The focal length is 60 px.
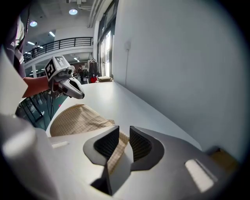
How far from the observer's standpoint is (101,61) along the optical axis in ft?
8.578

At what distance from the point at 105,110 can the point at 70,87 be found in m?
0.202

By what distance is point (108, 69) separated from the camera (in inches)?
75.90

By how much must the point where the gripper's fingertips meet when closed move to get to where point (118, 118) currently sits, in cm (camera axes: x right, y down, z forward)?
(-2.3, 4.3, 16.7)

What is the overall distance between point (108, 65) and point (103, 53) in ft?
3.103

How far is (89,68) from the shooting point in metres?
2.936

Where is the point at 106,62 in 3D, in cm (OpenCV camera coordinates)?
(-69.6, -137.0, 203.7)

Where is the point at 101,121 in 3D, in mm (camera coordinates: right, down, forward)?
(-73, 74, 176)

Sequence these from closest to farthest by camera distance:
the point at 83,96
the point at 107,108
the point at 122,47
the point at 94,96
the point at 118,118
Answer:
the point at 83,96 < the point at 118,118 < the point at 107,108 < the point at 94,96 < the point at 122,47

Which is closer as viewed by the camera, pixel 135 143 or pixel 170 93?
pixel 135 143

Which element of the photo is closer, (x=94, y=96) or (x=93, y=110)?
(x=93, y=110)

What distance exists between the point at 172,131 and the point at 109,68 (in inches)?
81.42

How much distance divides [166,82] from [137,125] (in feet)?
1.144

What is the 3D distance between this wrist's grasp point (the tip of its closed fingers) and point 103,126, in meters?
0.082

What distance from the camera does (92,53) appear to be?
3515mm

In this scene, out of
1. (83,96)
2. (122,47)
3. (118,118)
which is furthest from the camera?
(122,47)

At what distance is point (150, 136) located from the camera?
0.220 feet

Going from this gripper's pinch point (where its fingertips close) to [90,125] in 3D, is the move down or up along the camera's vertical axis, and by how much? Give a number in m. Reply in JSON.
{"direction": "down", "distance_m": 0.028}

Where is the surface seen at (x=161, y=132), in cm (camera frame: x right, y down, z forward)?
(15.6, 14.6, 20.7)

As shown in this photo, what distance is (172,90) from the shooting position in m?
0.334

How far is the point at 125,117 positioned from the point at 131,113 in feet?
0.142

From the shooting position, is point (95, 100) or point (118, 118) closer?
point (118, 118)

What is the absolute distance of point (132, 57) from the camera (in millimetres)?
560

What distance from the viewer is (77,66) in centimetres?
362.1

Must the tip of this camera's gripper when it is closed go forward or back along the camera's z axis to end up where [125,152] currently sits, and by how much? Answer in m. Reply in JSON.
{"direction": "forward", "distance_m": 0.033}

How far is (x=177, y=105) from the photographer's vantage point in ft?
1.049

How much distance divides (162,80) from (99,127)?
0.459 m
